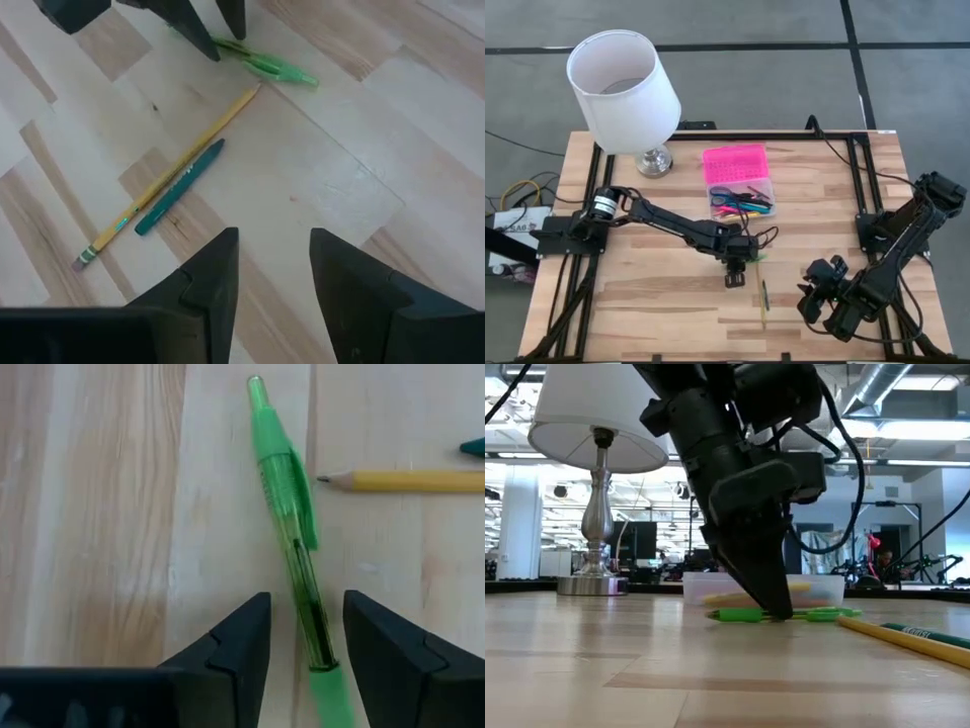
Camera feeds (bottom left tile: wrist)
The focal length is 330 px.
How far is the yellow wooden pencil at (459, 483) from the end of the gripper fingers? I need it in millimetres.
The yellow wooden pencil at (459, 483) is 69 millimetres away.
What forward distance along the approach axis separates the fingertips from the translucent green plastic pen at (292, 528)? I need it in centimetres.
Around 0.5 centimetres to go.
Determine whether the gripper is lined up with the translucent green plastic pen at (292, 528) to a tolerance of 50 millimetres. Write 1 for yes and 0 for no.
1
